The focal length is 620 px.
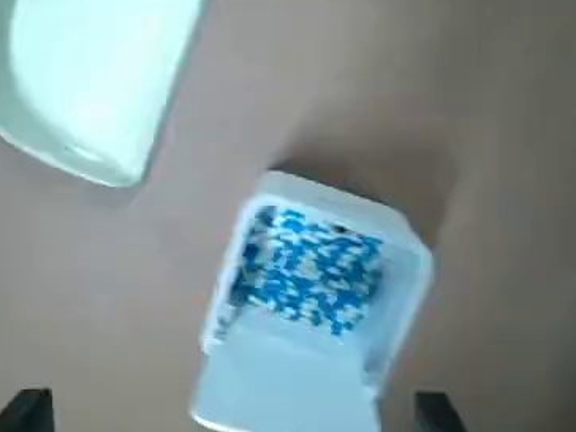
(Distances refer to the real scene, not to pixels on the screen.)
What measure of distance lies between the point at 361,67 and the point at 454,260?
0.20 metres

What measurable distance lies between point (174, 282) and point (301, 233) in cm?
13.5

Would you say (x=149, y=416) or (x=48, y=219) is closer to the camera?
(x=48, y=219)

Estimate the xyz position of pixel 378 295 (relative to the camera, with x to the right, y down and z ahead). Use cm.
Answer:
(8.5, 7.4, 58.4)

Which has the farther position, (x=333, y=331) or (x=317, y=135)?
(x=333, y=331)

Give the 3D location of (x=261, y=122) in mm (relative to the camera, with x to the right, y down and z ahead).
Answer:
(-24, -85, 559)

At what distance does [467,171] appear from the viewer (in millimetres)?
568

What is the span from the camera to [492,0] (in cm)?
52.6

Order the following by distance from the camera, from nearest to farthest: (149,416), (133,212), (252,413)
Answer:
(252,413) < (133,212) < (149,416)

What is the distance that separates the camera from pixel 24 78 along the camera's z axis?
549mm

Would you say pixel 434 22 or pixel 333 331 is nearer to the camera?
pixel 434 22

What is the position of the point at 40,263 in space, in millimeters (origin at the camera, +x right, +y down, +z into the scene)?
(-245, 47, 600)

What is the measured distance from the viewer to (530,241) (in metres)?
0.59

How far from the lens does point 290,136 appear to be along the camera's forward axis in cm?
56.2

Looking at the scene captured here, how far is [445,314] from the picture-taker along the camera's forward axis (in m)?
0.61

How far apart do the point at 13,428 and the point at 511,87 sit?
52.0cm

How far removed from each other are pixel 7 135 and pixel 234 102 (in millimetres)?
212

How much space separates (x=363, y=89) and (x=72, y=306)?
35.5 cm

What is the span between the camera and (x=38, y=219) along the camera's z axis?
0.59 metres

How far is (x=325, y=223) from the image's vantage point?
57.4 cm

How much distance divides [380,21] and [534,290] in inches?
11.63

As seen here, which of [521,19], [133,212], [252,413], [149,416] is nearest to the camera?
[252,413]

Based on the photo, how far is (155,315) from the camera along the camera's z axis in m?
0.61
